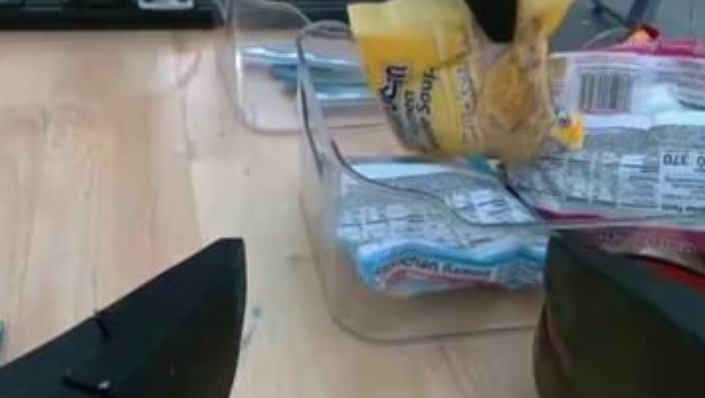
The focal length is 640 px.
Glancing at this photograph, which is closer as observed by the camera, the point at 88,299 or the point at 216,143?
the point at 88,299

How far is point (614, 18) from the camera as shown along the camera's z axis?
299.7 centimetres

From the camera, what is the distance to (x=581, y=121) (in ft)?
1.230

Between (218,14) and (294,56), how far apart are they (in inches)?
3.69

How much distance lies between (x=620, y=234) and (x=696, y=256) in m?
0.039

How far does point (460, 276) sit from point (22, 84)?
0.364m

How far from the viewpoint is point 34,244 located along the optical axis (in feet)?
1.159

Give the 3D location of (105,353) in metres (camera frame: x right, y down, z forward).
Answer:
(-0.025, 0.016, 0.066)

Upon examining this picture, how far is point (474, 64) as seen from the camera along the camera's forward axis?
331mm

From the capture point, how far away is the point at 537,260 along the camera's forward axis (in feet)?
1.161

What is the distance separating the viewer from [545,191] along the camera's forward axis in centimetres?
38.0

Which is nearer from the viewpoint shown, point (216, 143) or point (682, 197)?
point (682, 197)

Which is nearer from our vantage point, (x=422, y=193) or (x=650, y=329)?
(x=650, y=329)

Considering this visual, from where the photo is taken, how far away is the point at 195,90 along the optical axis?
1.656 feet

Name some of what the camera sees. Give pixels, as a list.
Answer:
- clear plastic bin (359, 220)

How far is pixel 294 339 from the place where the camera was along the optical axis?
328mm

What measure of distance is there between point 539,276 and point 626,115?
104mm

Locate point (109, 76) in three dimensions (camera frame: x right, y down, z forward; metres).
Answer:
(-0.196, -0.099, 0.504)
